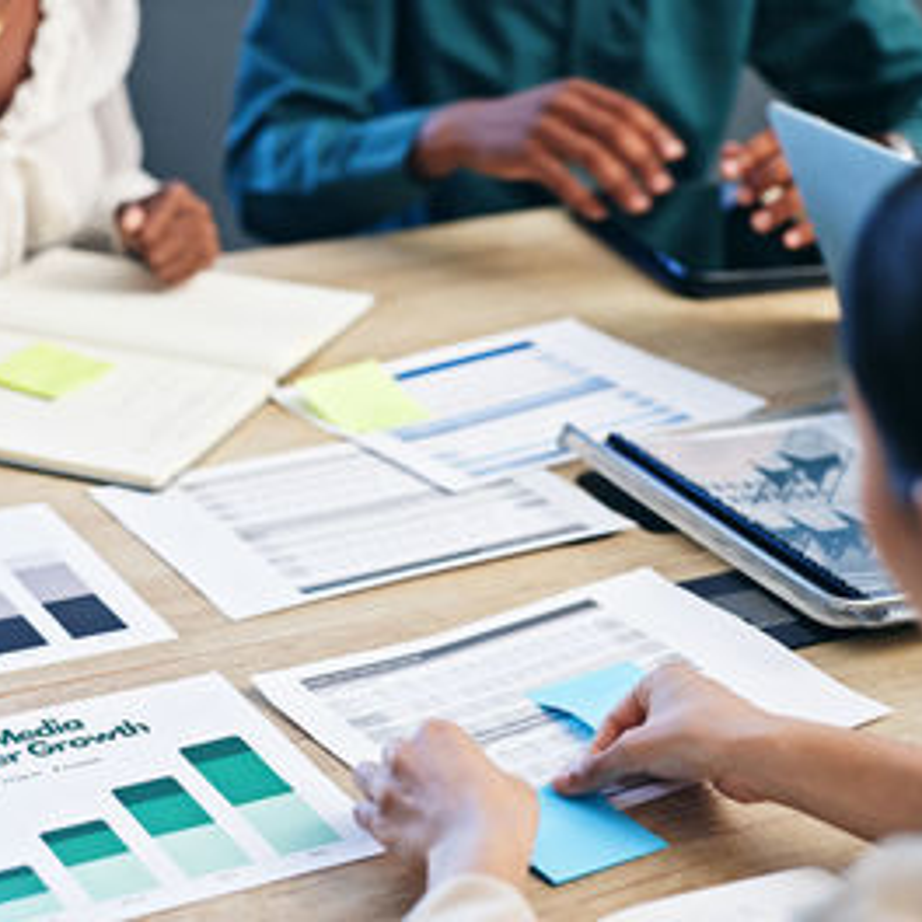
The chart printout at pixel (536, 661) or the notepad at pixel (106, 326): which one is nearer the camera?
Closer: the chart printout
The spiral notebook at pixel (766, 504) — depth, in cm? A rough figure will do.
It's about 171 centimeters away.
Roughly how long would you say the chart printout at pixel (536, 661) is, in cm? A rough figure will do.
I'd put the chart printout at pixel (536, 661) at 30 centimeters.
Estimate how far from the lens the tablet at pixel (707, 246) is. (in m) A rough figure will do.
Looks like 2.12 meters.
